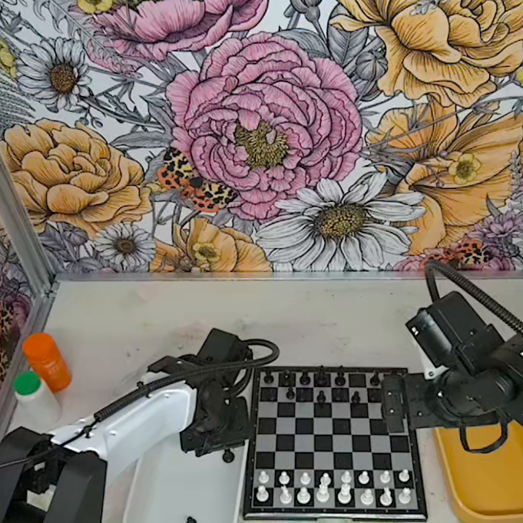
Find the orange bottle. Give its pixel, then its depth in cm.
(45, 356), 100.2 cm
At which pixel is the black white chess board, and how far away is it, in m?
(321, 442), 0.972 m
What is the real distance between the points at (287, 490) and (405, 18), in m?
0.747
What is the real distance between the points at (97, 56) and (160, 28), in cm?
11.7
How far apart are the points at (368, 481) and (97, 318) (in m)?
0.635
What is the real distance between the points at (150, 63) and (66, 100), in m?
0.165
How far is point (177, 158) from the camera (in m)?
1.070
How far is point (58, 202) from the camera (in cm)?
114.5
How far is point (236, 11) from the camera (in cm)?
88.8
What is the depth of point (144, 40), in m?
0.917
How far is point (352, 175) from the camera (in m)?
1.100
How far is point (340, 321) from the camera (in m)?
1.171
